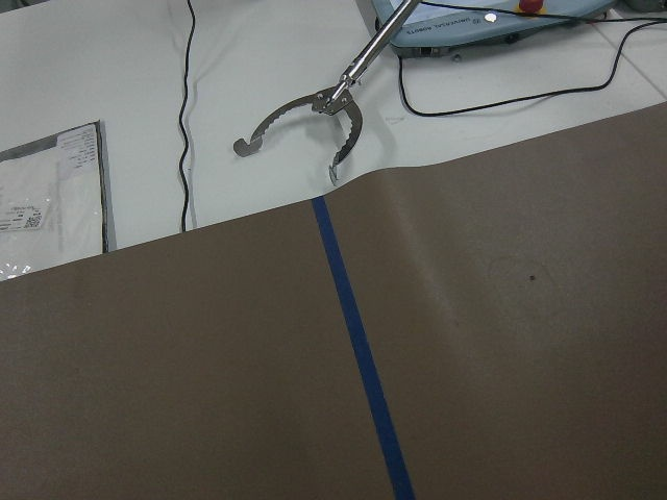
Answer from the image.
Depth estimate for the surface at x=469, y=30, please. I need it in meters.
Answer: Approx. 0.590 meters
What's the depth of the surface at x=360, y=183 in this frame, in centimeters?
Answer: Approx. 37.9 centimeters
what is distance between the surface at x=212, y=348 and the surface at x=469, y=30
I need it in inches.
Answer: Approx. 19.4 inches
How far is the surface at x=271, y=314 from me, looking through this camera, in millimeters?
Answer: Approx. 331 millimeters
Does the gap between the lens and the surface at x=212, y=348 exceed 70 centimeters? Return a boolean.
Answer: False
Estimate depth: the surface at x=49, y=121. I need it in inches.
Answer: Approx. 25.6 inches
